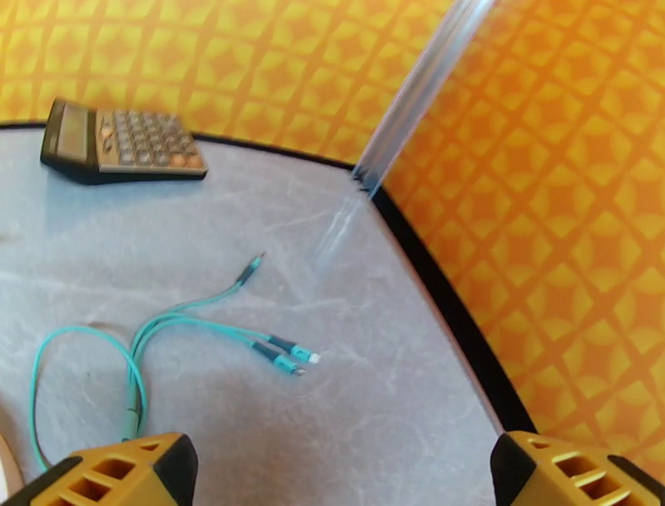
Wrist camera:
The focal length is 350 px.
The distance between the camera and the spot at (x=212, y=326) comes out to 226mm.
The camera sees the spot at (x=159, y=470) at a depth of 66mm.
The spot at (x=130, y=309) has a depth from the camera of 201mm.
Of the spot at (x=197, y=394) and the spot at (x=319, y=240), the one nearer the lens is the spot at (x=197, y=394).
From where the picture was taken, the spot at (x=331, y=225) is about 385mm away.
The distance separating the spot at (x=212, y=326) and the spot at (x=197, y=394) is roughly 53mm.
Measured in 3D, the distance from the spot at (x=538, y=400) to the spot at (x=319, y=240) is 296mm.
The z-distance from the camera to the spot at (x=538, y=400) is 318mm.
